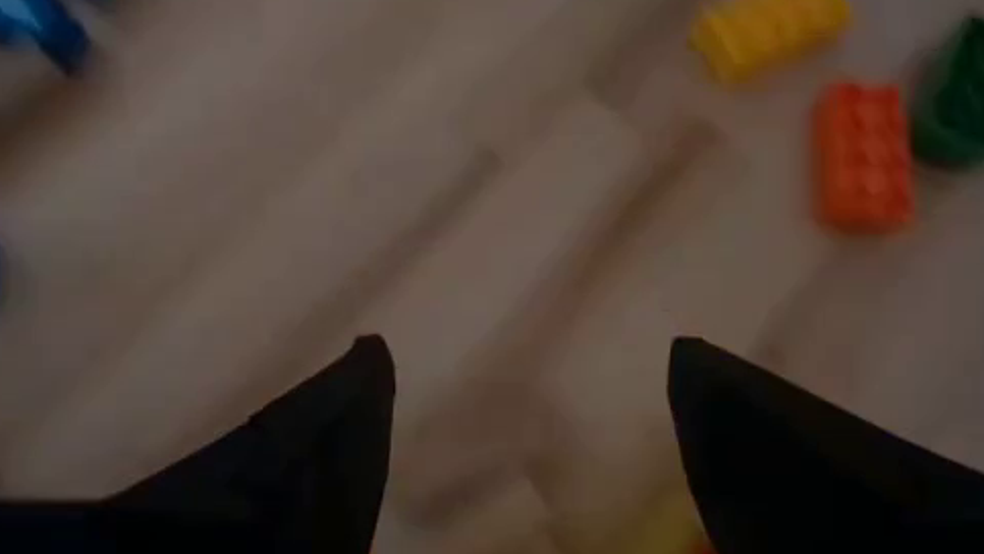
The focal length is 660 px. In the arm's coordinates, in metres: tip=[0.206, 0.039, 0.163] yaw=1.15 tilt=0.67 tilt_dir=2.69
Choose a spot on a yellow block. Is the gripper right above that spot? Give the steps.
Yellow block: pixel (785, 17)
Spot straight below the gripper: (495, 439)
Error right in the image ~ 0.133 m
Error up in the image ~ 0.185 m
Image right, in the arm's axes = (cos(yaw), sin(yaw)) = (cos(1.15), sin(1.15)) = (0.408, 0.913)
Image up, in the arm's axes = (-sin(yaw), cos(yaw)) = (-0.913, 0.408)
Move = error right * image right + error up * image up = 0.133 * (0.408, 0.913) + 0.185 * (-0.913, 0.408) = (-0.115, 0.197) m
Target = tip + move = (0.206, 0.039) + (-0.115, 0.197) = (0.091, 0.236) m
Length of the move = sqrt((-0.115)**2 + 0.197**2) = 0.228 m
Lined up (within 0.02 m)? 0.228 >= 0.02, so no
